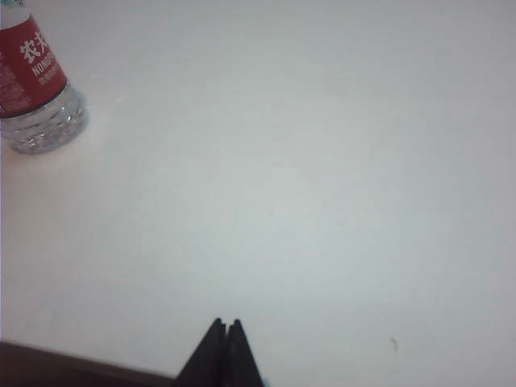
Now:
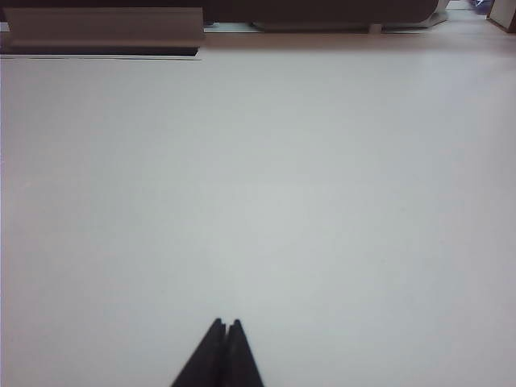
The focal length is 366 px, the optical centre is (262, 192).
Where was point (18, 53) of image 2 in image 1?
out of view
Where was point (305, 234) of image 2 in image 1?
[435, 158]
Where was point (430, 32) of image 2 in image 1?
out of view
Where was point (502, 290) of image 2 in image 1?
out of view
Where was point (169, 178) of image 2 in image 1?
[264, 93]
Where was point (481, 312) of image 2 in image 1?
out of view
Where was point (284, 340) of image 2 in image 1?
[418, 279]
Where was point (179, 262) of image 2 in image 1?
[284, 185]
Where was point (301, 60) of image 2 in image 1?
out of view
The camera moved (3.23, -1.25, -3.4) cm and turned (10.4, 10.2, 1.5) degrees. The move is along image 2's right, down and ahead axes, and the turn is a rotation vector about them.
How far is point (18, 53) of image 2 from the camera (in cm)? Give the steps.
Same point in image 1: out of view, so can't triangulate
Depth by eye ≈ 62.3 cm
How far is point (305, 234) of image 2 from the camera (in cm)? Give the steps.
Same point in image 1: (435, 158)
Lens distortion: small
With the camera's turn undone = (435, 158) rotated by (-10.4, -10.2, -1.5) degrees = (360, 221)
Parallax in x = 360 - 305 = 55 px
Pixels from centre = 360 - 262 = 98 px
Depth = (focal length · move right - pixels from centre · move ahead) / parallax = (366 · 3.23 - 98 · (-3.4)) / 55 = (1182.18 - (-333.2)) / 55 = 1515.38 / 55 = 27.6 cm
